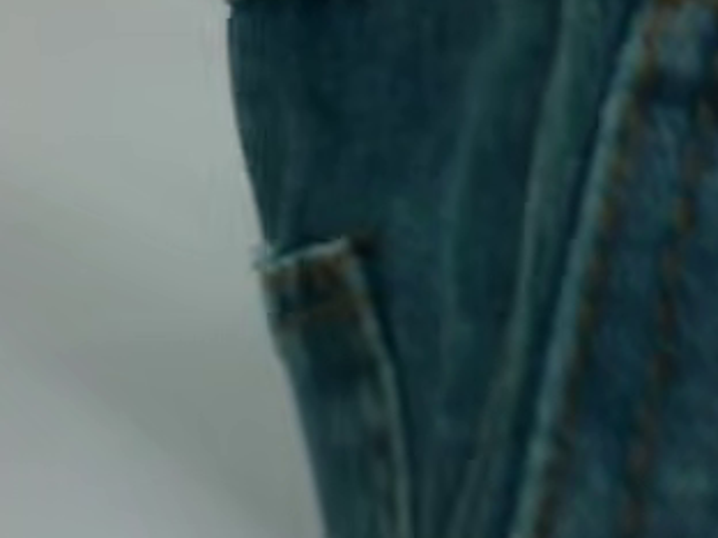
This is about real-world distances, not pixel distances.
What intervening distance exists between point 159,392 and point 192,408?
11mm

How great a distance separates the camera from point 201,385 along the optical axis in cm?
34.0

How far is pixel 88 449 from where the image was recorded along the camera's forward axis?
0.32 metres

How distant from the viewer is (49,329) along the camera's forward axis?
36.6cm

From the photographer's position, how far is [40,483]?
306 millimetres

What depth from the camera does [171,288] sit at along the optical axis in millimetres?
385

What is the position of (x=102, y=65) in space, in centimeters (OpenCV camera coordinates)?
(-10.1, -8.1, 56.0)

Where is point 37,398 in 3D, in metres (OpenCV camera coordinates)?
(-0.076, 0.031, 0.336)

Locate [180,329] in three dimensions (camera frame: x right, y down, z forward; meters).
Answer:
(-0.046, 0.016, 0.364)

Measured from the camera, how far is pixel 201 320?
14.52 inches

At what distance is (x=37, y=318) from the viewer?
372 millimetres

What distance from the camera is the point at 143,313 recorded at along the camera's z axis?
37.2 centimetres

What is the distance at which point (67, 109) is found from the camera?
51.4 centimetres
